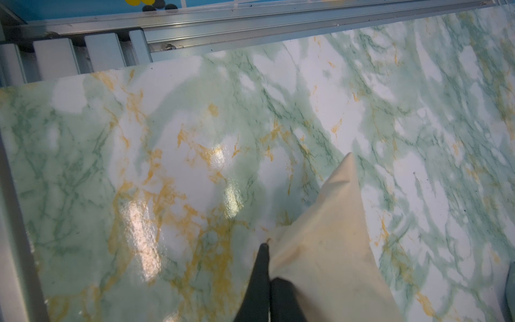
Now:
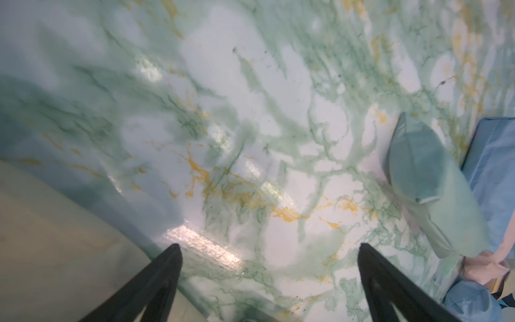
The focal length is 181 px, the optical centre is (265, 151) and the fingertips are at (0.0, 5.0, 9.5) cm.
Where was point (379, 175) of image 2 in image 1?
[499, 316]
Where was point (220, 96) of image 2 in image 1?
[403, 192]
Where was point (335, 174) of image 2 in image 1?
[462, 289]
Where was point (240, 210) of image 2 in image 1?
[398, 277]
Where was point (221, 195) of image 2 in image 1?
[390, 256]
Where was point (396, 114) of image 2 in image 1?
[506, 260]
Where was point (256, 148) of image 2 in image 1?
[414, 233]
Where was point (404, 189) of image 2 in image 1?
out of view
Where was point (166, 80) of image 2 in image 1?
[385, 175]
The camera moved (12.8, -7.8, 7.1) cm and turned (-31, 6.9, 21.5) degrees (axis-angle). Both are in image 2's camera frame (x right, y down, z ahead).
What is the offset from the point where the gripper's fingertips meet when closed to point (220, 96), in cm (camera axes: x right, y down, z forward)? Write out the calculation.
Match in image 1: (403, 192)
Lens distortion: small
Without the rotation = (403, 192) rotated by (31, -6.9, -21.5) degrees = (370, 42)
Parallax in x = 370 - 220 = 150 px
Pixels from centre = 370 - 265 = 105 px
Depth = (focal length × move right - pixels from centre × move ahead) / parallax = (181 × 12.8 - 105 × 7.1) / 150 = (2316.8 - 745.5) / 150 = 1571.3 / 150 = 10.5 cm
Right of the camera ≈ -2.7 cm
Down from the camera ≈ -3.0 cm
From the fingertips = (right, down, depth) - fingertips = (-2.7, -3.0, 10.5) - (0.0, 5.0, 9.5) = (-2.7, -8.0, 1.0) cm
Would the fingertips close on that exact spot? no
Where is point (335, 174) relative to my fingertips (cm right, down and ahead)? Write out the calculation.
Match in image 1: (462, 289)
Lens distortion: small
Without the rotation = (462, 289) rotated by (31, -6.9, -21.5) degrees = (414, 110)
Parallax in x = 414 - 335 = 79 px
Pixels from centre = 414 - 265 = 149 px
Depth = (focal length × move right - pixels from centre × move ahead) / parallax = (181 × 12.8 - 149 × 7.1) / 79 = (2316.8 - 1057.9) / 79 = 1258.9 / 79 = 15.9 cm
Right of the camera = (x - centre x) × depth / focal length = (335 - 265) × 15.9 / 181 = 6.1 cm
Down from the camera = (y - centre y) × depth / focal length = (174 - 151) × 15.9 / 181 = 2.0 cm
From the fingertips = (right, down, depth) - fingertips = (6.1, 2.0, 15.9) - (0.0, 5.0, 9.5) = (6.1, -3.0, 6.4) cm
Would the fingertips close on that exact spot? no
